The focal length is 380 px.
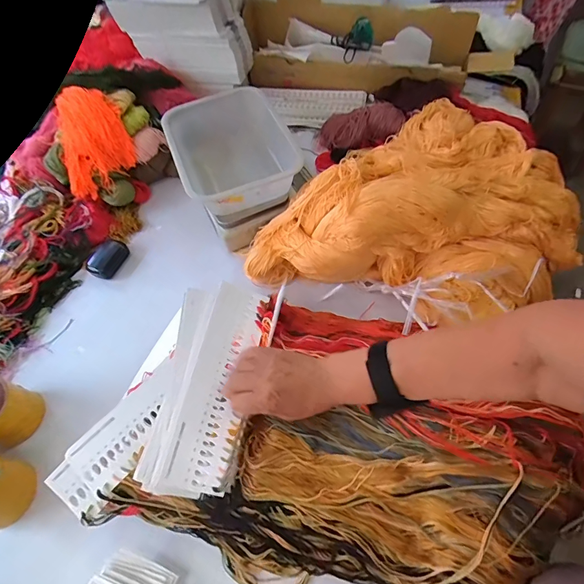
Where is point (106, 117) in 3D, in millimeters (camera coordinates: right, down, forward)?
(-351, -331, 711)

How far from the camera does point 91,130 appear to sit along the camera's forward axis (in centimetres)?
69.9

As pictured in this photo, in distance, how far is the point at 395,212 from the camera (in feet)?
1.77

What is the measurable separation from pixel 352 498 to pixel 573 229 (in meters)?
0.59

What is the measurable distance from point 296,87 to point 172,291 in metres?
0.61

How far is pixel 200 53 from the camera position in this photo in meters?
0.84

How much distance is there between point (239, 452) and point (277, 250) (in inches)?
12.38

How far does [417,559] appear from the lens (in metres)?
0.41

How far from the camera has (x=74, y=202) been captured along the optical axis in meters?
0.74

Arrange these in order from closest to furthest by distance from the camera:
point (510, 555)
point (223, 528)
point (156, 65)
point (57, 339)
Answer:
point (510, 555) → point (223, 528) → point (57, 339) → point (156, 65)

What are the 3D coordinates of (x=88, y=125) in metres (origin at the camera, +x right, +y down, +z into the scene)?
(-0.380, -0.311, 0.699)

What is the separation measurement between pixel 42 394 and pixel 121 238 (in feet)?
1.03

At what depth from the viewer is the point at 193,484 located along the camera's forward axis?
43.5 centimetres

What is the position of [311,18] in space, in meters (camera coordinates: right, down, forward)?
(0.047, -0.651, 0.893)

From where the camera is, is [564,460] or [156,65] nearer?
[564,460]

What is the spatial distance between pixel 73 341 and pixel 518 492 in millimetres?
674

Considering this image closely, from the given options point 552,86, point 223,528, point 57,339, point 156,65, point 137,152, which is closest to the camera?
point 223,528

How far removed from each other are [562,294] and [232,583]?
1518 mm

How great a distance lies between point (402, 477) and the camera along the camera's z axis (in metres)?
0.43

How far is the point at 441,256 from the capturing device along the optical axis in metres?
0.59

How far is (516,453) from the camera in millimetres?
417

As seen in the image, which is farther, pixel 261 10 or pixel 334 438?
pixel 261 10

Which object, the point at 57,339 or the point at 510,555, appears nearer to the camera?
the point at 510,555
